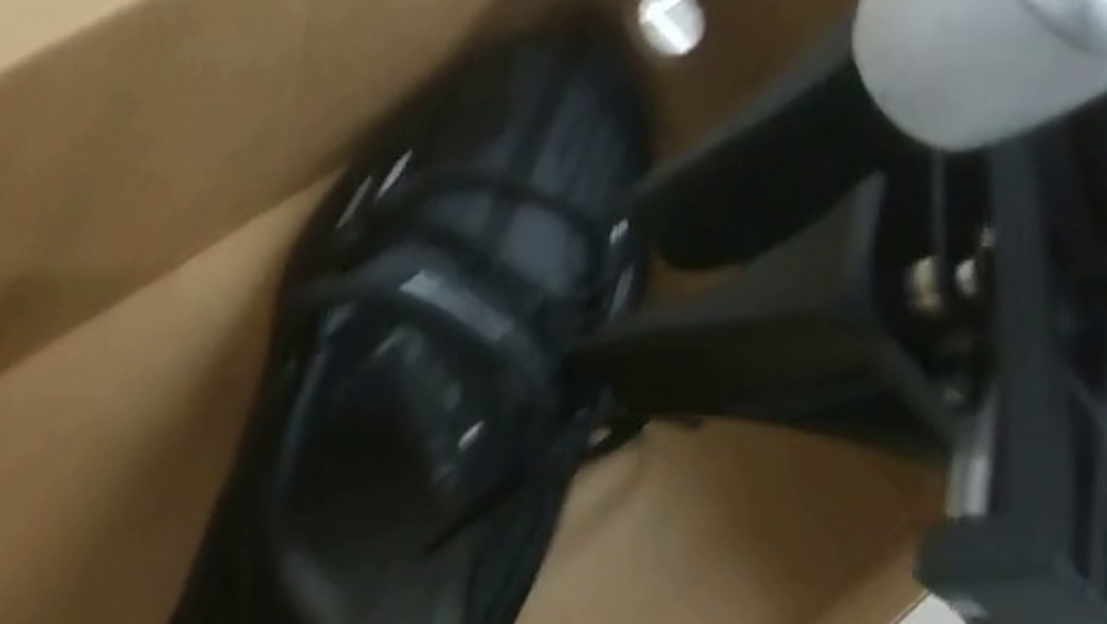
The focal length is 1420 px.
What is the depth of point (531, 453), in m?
0.364
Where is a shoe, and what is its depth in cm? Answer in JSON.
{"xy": [420, 430], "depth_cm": 35.4}
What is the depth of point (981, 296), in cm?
20.7
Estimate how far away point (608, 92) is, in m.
0.436
